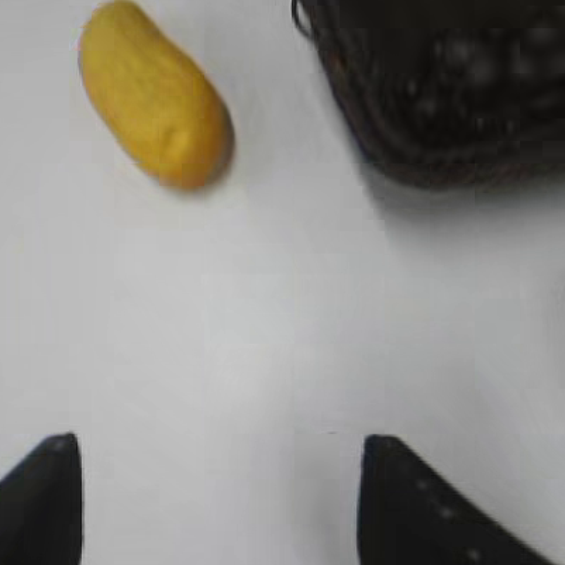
How far must the fingertips go to be at the basket at pixel (x=416, y=158) in inches? Answer in a sentence. -> The basket at pixel (x=416, y=158) is 8.4 in away.
how much do we translate the arm in the plane perpendicular to the gripper's axis to target the grape at pixel (x=522, y=55)
(Unit: inches) Answer in a sentence. -> Shift it 6.4 in right and 2.4 in up.
Please tell me the depth of the grape at pixel (x=522, y=55) as seen from the camera. (Unit: inches) Answer in a sentence. -> The depth is 14.4 in.
